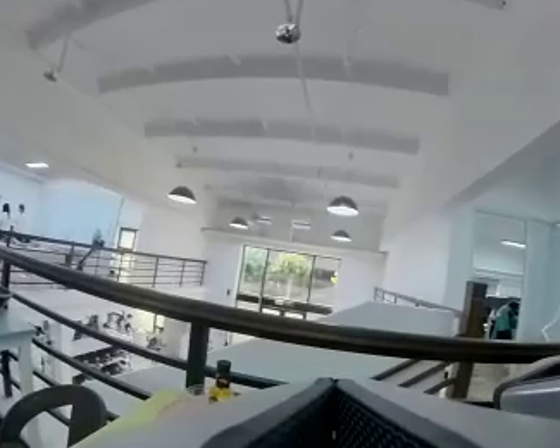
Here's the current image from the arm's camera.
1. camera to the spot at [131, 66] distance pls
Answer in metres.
The depth is 3.65 m.
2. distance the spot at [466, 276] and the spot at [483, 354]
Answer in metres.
That's roughly 2.83 m.
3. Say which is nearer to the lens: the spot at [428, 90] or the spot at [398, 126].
The spot at [428, 90], I think.
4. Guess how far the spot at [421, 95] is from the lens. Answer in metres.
Around 3.07 m.
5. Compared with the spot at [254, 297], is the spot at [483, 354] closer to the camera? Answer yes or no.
Yes
